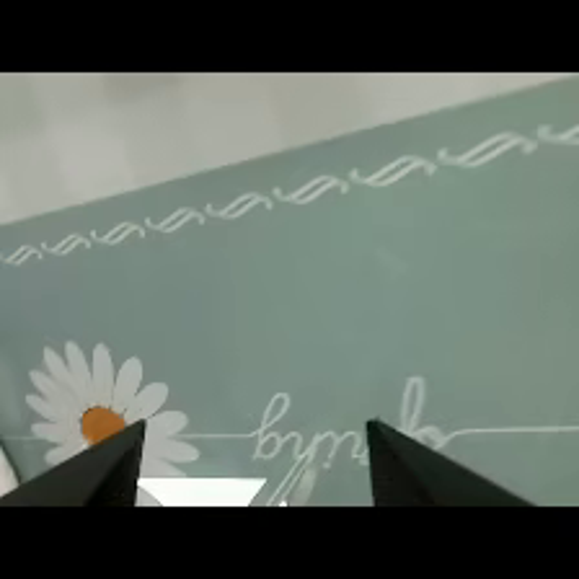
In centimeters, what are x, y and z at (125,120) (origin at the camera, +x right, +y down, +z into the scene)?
(-6.3, -10.0, 29.4)

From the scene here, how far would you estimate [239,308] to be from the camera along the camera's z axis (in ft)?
0.971

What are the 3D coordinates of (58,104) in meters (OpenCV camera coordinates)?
(-0.099, -0.112, 0.305)

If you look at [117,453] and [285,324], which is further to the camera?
[285,324]

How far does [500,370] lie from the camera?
0.252 m

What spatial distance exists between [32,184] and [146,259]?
0.078m

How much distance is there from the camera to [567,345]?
0.238 meters

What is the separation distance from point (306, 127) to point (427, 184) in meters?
0.058

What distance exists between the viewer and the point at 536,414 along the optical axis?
24.9 centimetres

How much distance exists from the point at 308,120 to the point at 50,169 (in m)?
0.145

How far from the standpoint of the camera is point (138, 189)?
0.987 feet

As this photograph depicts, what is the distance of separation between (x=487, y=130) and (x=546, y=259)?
2.21 inches

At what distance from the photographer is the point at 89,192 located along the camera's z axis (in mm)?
313

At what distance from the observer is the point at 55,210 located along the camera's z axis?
1.062ft

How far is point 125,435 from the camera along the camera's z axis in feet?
0.581

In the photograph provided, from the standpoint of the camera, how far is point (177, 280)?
306 millimetres

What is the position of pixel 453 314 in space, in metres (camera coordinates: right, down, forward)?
(0.087, -0.003, 0.254)

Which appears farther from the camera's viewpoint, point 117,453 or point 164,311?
point 164,311

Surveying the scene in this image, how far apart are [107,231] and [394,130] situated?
15.5cm

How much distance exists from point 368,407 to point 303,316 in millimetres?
52
